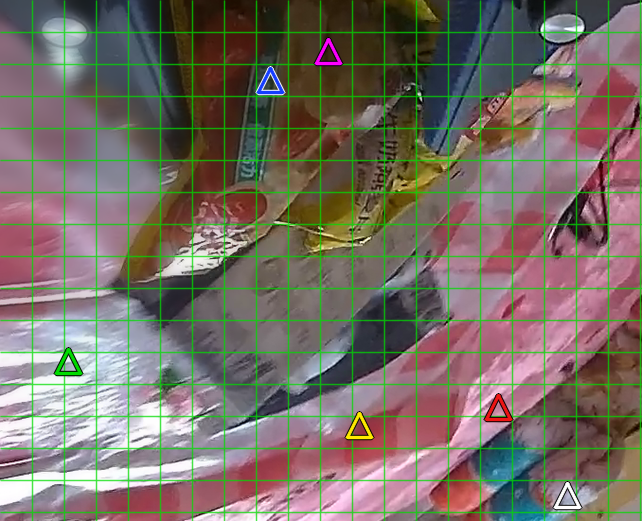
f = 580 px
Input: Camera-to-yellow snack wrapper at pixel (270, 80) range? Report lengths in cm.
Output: 10.1
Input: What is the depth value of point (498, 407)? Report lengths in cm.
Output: 145.7
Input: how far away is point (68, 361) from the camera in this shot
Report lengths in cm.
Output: 22.6
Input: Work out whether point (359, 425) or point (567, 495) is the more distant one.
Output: point (567, 495)
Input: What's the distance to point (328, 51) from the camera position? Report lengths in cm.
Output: 10.5
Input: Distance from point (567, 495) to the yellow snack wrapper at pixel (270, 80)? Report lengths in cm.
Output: 201.2
